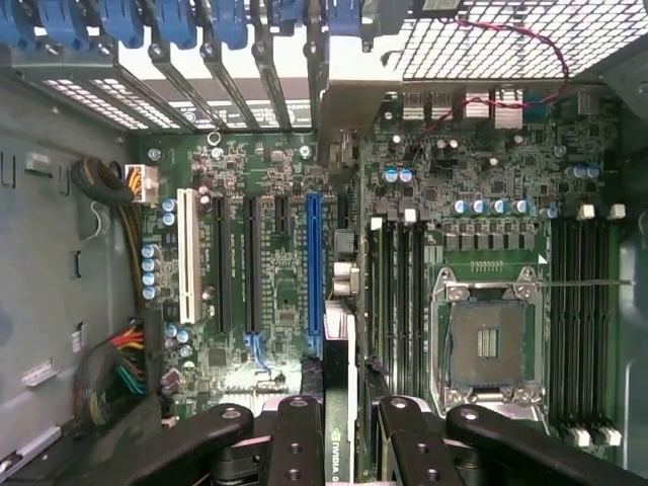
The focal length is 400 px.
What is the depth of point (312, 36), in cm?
15.4
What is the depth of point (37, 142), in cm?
18.0
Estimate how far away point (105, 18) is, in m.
0.141
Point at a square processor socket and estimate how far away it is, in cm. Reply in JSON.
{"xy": [489, 331], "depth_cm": 26.8}
